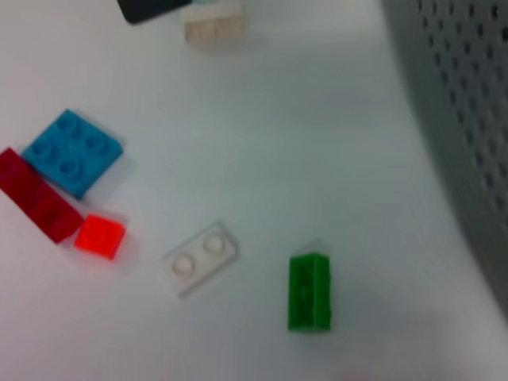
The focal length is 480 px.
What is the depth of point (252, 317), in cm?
20.6
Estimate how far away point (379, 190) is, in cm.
23.4
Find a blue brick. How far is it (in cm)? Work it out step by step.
Pixel: (73, 152)
Endpoints: (47, 129), (99, 176)
Size in pixels = √((99 - 47)² + (176 - 129)²) = 70 px
True size ≈ 3.2 cm
Distance from the camera = focal length · true size / size in pixels = 480 · 3.2 / 70 = 21.9 cm
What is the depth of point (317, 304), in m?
0.20
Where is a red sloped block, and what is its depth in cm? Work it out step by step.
Pixel: (55, 217)
Endpoints: (21, 209), (45, 184)
Size in pixels = √((45 - 21)² + (209 - 184)²) = 35 px
True size ≈ 1.4 cm
Distance from the camera = focal length · true size / size in pixels = 480 · 1.4 / 35 = 19.2 cm
